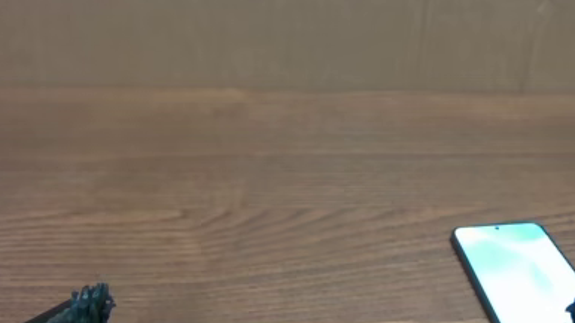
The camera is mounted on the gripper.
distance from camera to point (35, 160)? The depth is 18.6 inches.
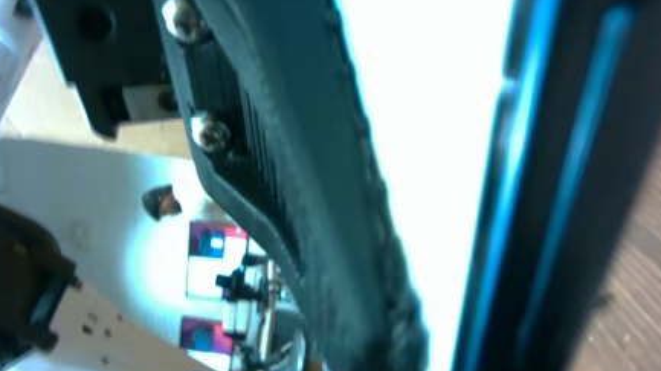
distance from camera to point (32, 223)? The depth is 12.5 inches.
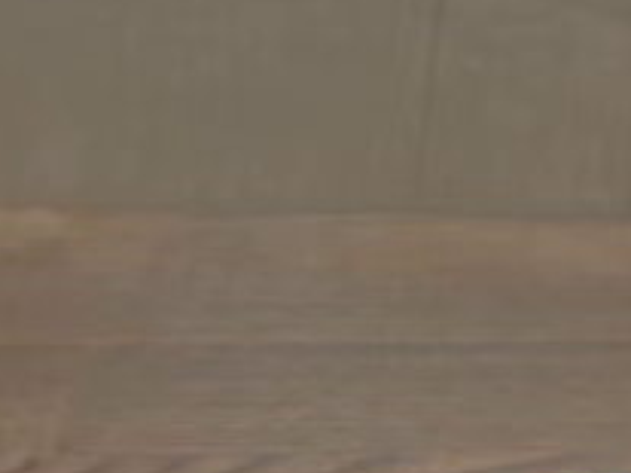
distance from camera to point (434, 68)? The depth is 23.9 inches.
